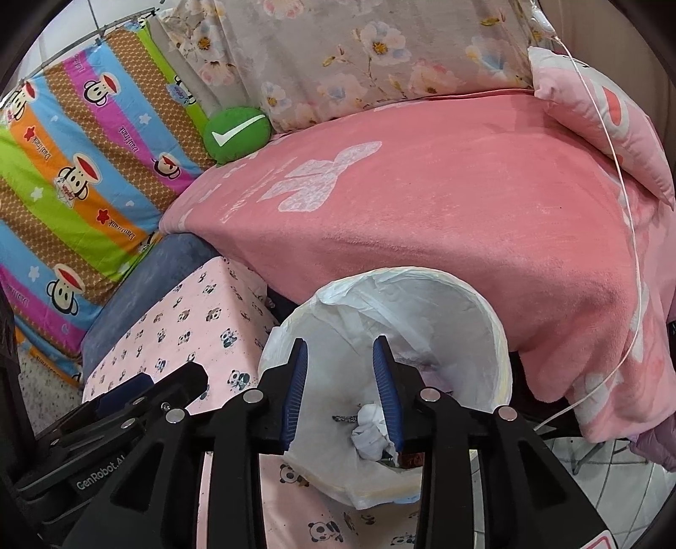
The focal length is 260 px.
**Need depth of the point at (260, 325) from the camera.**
Close to 47.4 cm.

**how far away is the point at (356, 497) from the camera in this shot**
Its depth is about 14.9 cm.

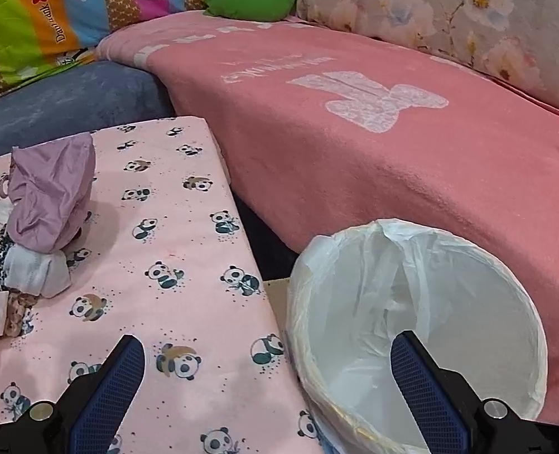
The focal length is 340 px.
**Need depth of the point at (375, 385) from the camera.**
Close to 45.1 cm.

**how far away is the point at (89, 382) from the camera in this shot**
Its depth is about 7.8 cm.

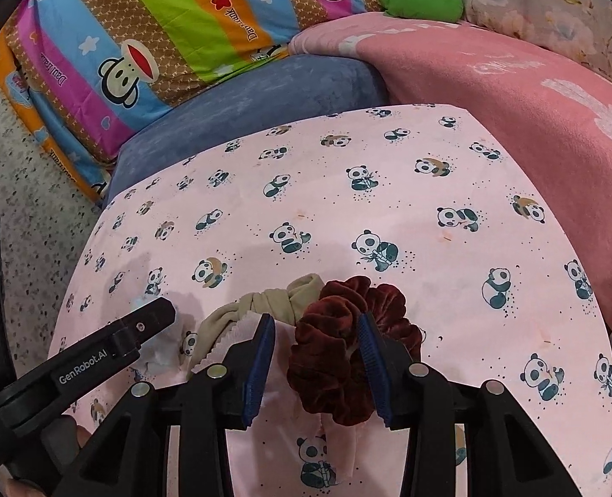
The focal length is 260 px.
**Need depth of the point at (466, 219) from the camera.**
Close to 17.9 cm.

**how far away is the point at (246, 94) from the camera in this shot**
Its depth is about 56.1 cm.

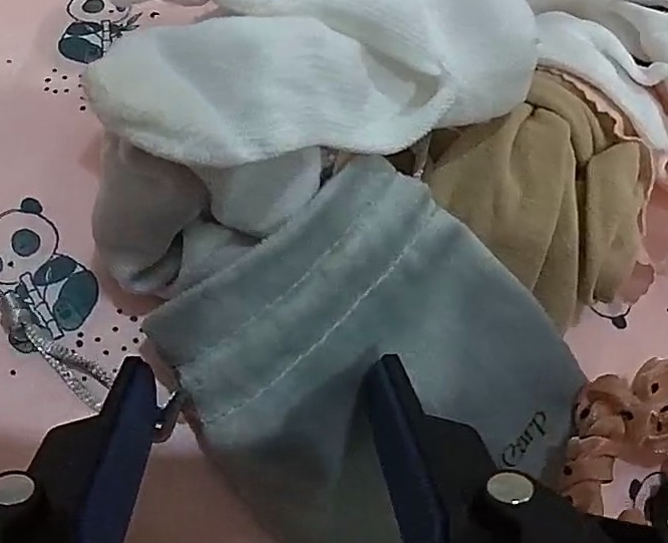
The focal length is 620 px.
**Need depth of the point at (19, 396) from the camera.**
Close to 11.7 cm.

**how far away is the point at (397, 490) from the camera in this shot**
Its depth is about 9.9 cm.

